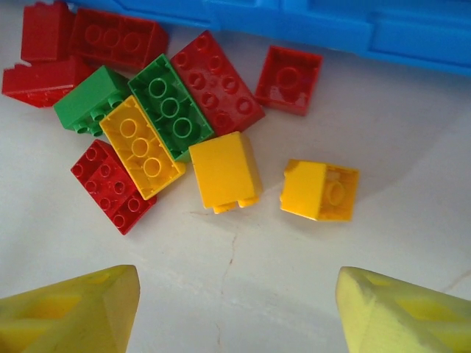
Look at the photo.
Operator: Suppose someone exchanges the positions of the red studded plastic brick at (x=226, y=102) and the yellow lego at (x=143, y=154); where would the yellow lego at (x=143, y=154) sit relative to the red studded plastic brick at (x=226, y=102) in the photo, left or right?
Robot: right
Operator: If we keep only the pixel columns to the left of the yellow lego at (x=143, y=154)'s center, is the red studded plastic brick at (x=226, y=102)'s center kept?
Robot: no
